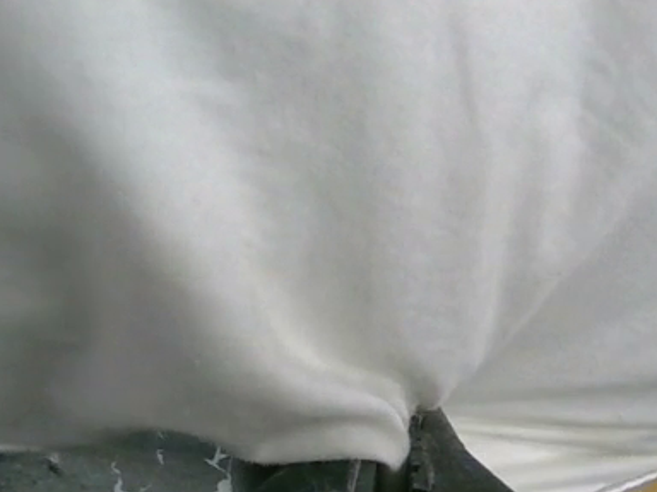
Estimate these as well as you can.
pixel (288,173) distance from pixel (156,248) (mm): 21
true distance pixel (59,35) to pixel (14,462) (mm): 171
pixel (344,23) depth from viewpoint (mm): 104
measured depth of pixel (33,181) (mm): 103
pixel (124,458) distance to camera (mm): 245
pixel (59,35) or pixel (14,462) in front: pixel (59,35)
distance camera to pixel (288,173) (mm): 107
